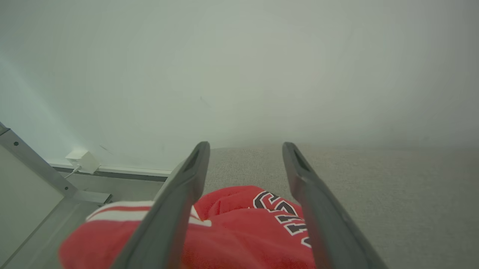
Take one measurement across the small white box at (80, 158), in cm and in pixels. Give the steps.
True size: about 11.4 cm
Edges: (73, 150), (93, 172)
Size in pixels = sqrt((93 - 73)^2 + (172 - 150)^2) = 30 px
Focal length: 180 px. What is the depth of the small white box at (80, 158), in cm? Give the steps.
Depth = focal length * true size / size in pixels = 180 * 11.4 / 30 = 68.4 cm
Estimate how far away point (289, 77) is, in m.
0.376
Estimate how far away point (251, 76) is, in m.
0.389
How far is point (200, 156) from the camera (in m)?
0.091
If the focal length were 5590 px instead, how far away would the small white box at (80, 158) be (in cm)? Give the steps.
Depth = focal length * true size / size in pixels = 5590 * 11.4 / 30 = 2124.2 cm
